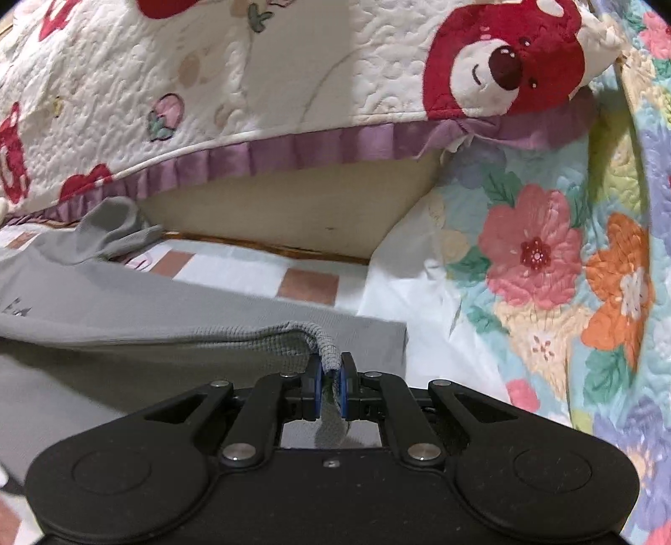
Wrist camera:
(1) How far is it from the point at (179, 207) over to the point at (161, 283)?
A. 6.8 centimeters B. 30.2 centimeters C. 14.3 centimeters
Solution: C
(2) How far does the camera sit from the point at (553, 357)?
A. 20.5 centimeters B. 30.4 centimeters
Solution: B
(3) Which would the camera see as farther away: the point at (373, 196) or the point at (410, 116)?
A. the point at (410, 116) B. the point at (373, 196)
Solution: B
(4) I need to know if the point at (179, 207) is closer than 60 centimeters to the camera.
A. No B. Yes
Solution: B
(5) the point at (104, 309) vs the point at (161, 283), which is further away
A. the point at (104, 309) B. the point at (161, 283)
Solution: B
